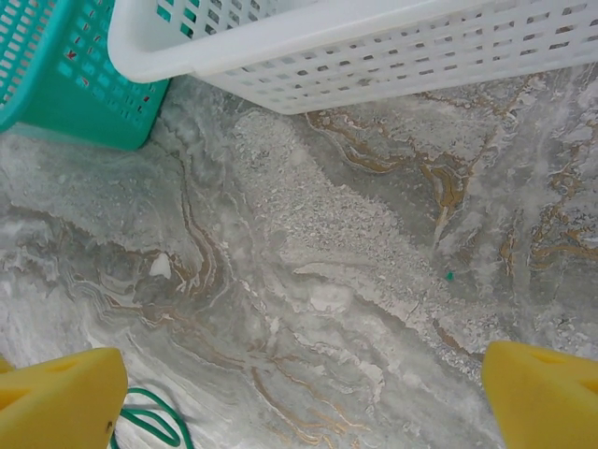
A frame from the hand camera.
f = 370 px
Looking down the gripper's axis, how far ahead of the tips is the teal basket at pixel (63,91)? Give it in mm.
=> 171 mm
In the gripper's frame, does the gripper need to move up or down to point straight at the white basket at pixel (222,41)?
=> up
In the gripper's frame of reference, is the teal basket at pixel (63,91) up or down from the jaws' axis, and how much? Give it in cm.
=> 5.1 cm up
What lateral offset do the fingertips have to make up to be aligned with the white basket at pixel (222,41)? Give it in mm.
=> 29 mm left
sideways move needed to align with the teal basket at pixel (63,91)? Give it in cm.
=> 14.9 cm left
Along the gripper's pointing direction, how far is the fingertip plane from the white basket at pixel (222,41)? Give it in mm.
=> 80 mm
